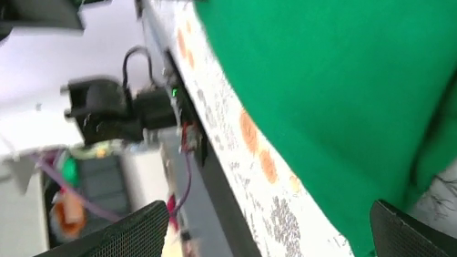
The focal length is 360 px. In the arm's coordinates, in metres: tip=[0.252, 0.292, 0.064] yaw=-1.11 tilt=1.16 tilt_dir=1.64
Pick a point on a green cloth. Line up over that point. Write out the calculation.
Green cloth: pixel (345, 49)
Spot straight below the gripper: (349, 185)
Error right in the image ≈ -0.007 m
Error up in the image ≈ 0.059 m
Image right, in the arm's axes = (cos(yaw), sin(yaw)) = (cos(-1.11), sin(-1.11)) = (0.445, -0.896)
Image up, in the arm's axes = (-sin(yaw), cos(yaw)) = (0.896, 0.445)
Move = error right × image right + error up × image up = -0.007 × (0.445, -0.896) + 0.059 × (0.896, 0.445) = (0.050, 0.033) m
New position = tip + move = (0.252, 0.292) + (0.050, 0.033) = (0.302, 0.325) m
Length of the move = √(0.050² + 0.033²) = 0.060 m
Lined up already (within 0.02 m)? 0.060 ≥ 0.02, so no
